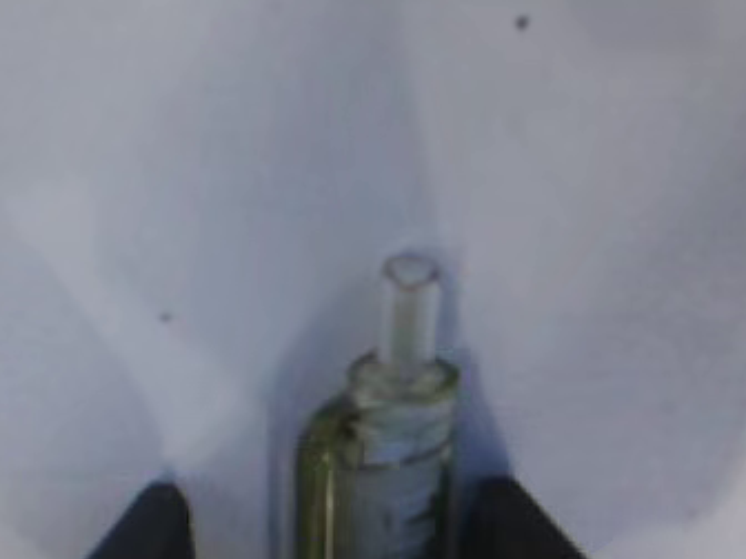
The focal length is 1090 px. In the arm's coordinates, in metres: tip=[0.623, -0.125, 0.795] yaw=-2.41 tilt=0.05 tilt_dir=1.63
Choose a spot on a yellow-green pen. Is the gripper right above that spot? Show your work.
Yellow-green pen: at (376, 549)
Going straight down, the gripper lands at: (322, 514)
Offset right in the picture ≈ 0.005 m
Offset up in the picture ≈ 0.005 m, after correcting for the viewing angle (in raw pixels, the point is below the landing spot)
Picture right, in the arm's axes = (cos(yaw), sin(yaw)) = (cos(-2.41), sin(-2.41)) = (-0.744, -0.668)
Picture up, in the arm's axes = (-sin(yaw), cos(yaw)) = (0.668, -0.744)
Move = offset right · picture right + offset up · picture up = 0.005 · (-0.744, -0.668) + 0.005 · (0.668, -0.744) = (0.000, -0.007) m
Target = tip + move = (0.623, -0.125) + (0.000, -0.007) = (0.623, -0.132) m
Length of the move = √(0.000² + (-0.007)²) = 0.007 m
Lined up (within 0.02 m)? 0.007 < 0.02, so yes
